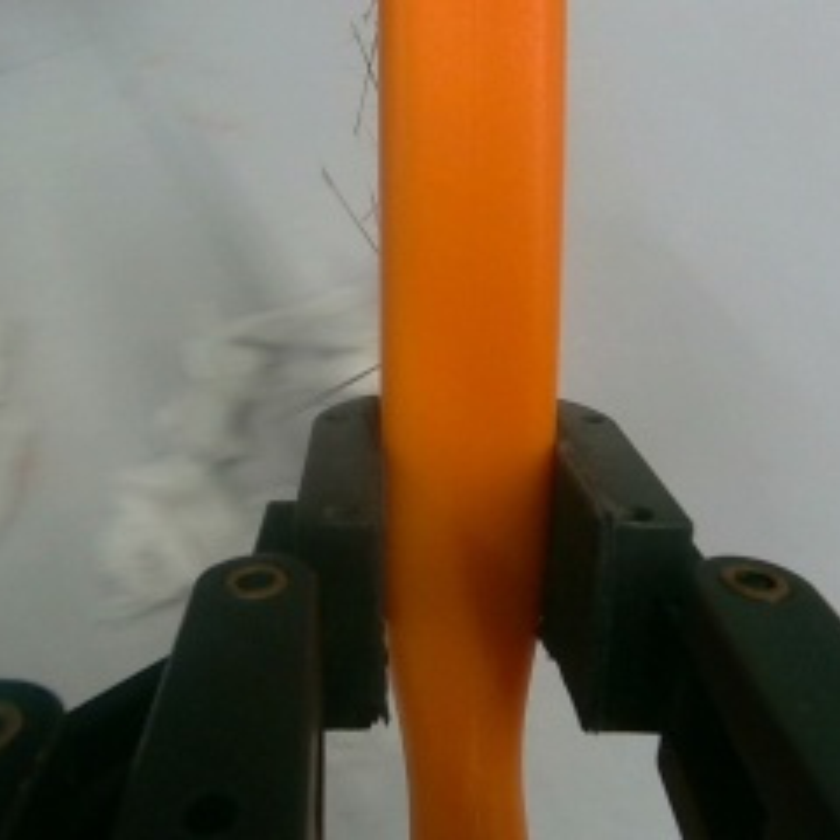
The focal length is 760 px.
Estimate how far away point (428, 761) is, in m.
0.099
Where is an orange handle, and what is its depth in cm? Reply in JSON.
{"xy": [470, 264], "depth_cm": 8.6}
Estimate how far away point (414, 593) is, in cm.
9.3
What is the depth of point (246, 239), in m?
0.262
